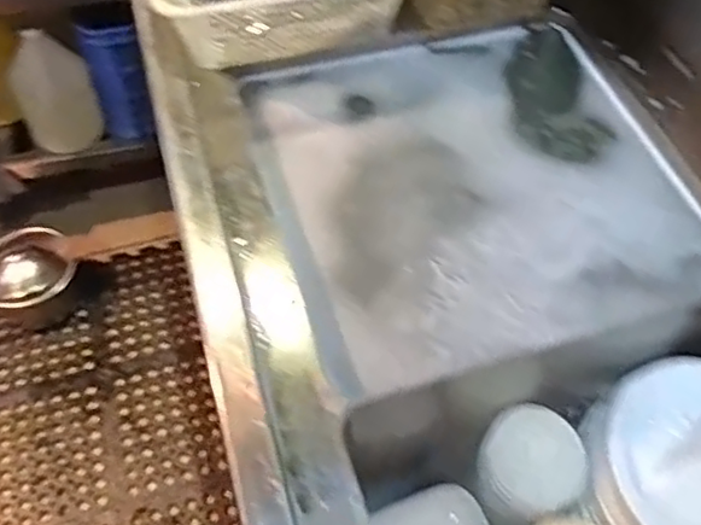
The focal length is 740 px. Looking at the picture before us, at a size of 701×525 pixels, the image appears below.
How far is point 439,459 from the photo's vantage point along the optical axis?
0.973 meters

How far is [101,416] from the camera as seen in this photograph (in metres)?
1.576

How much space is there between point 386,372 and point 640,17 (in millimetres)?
791

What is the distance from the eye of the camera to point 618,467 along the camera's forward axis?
808mm

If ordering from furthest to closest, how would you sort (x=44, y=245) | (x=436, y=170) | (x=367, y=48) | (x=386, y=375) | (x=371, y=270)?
1. (x=44, y=245)
2. (x=367, y=48)
3. (x=436, y=170)
4. (x=371, y=270)
5. (x=386, y=375)

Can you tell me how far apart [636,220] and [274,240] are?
44.3cm

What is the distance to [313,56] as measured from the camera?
103.0 cm

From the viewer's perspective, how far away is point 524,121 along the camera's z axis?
99.8cm

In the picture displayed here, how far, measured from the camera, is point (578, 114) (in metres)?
1.002

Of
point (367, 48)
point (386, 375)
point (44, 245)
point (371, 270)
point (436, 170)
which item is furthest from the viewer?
point (44, 245)

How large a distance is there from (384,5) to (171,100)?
1.004 feet

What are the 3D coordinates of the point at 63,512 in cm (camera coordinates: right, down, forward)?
(-54.0, 46.9, 146.7)

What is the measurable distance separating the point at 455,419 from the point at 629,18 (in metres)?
0.743

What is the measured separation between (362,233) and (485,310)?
0.555 feet

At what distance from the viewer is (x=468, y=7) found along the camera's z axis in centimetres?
99.3

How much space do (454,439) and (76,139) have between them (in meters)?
1.159

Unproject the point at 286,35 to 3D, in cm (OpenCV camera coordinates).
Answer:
(-8.4, -29.8, 96.1)

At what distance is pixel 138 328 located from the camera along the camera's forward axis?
5.572 ft

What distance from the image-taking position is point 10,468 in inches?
59.67

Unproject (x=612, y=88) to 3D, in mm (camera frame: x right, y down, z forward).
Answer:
(369, -244, 1017)

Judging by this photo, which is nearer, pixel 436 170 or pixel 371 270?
pixel 371 270

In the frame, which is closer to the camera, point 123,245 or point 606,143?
point 606,143

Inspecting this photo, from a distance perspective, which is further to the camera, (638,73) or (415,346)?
(638,73)
